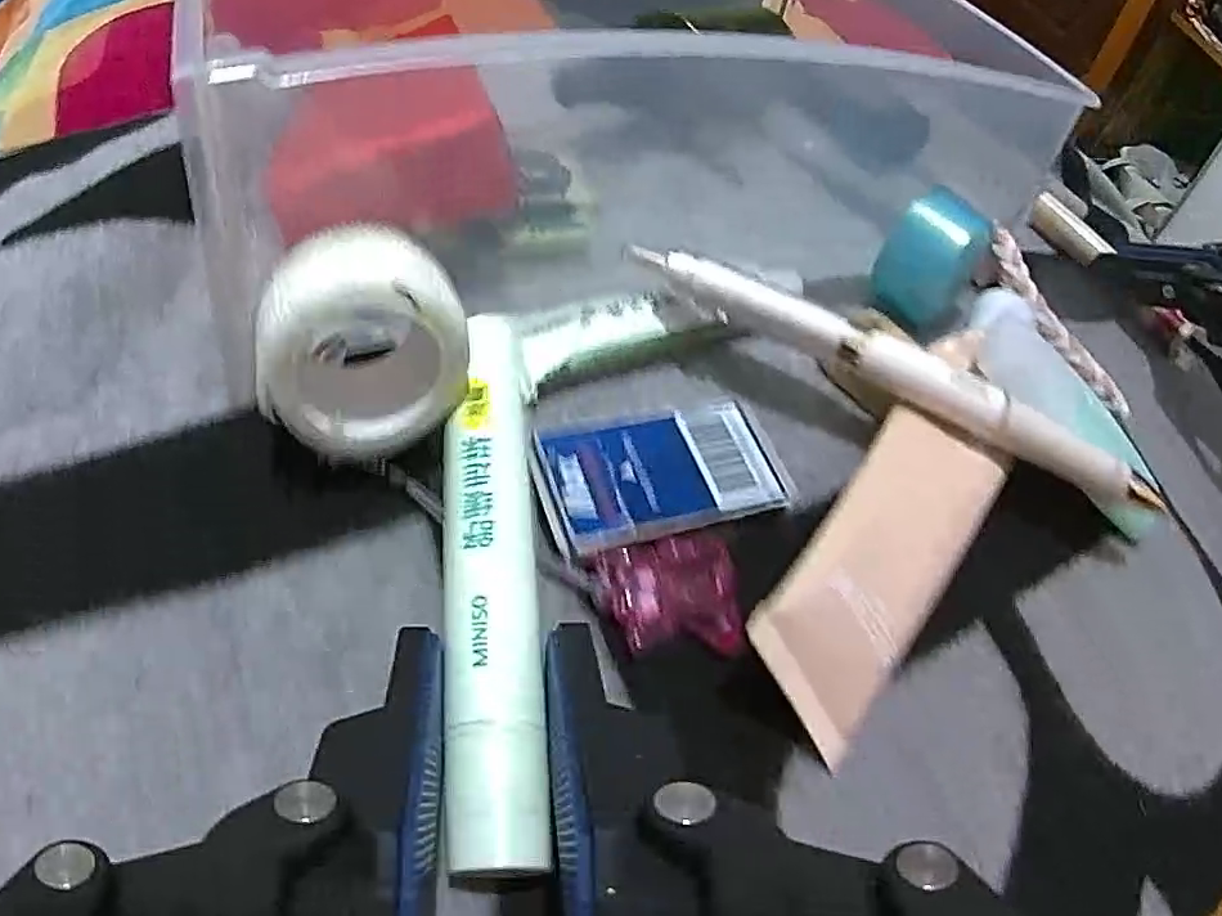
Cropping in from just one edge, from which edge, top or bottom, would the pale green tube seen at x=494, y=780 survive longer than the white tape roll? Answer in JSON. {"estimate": "top"}
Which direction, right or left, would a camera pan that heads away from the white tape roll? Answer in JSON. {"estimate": "right"}
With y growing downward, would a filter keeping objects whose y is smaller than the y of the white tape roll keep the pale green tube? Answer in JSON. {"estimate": "no"}
